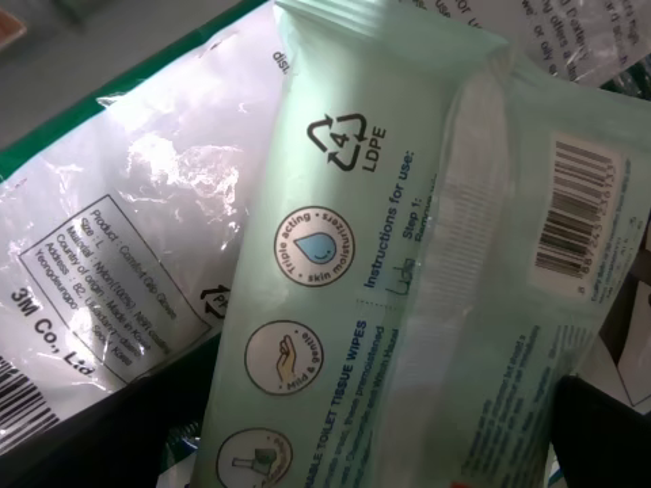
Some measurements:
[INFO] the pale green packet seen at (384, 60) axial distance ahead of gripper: 14 mm.
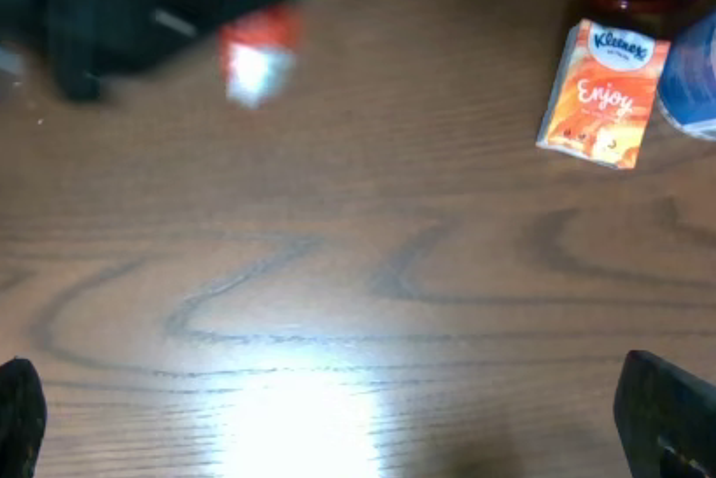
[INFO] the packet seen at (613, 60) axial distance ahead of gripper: 243 mm.
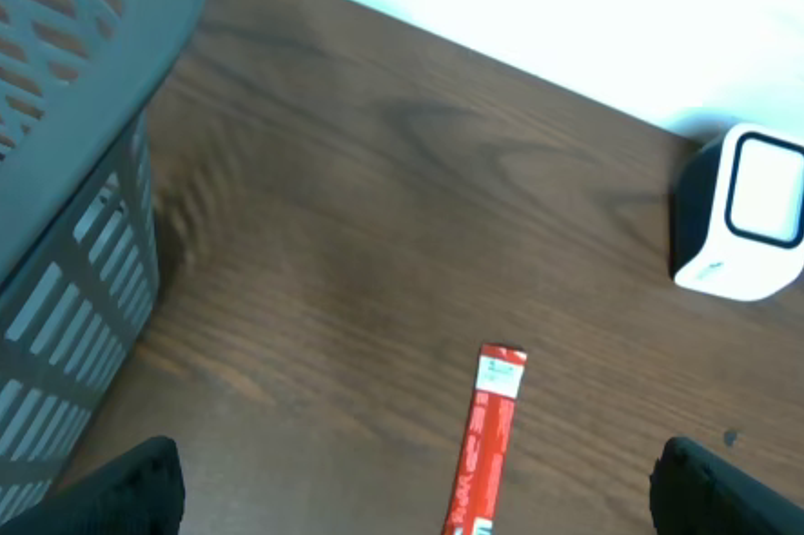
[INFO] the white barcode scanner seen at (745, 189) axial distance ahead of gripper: 362 mm.
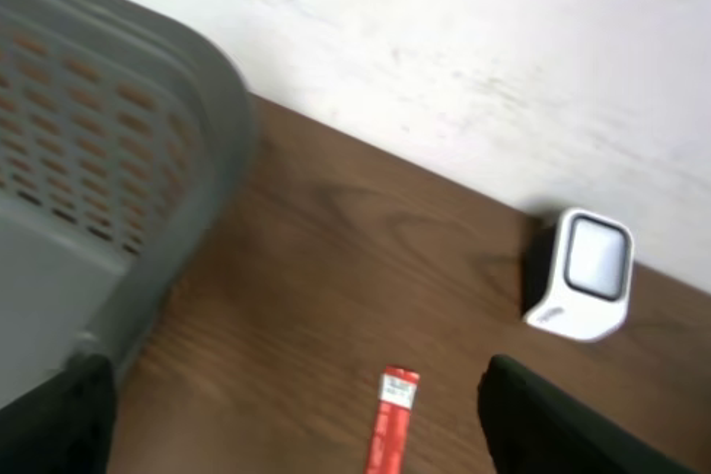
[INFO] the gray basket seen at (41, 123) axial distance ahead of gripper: 249 mm.
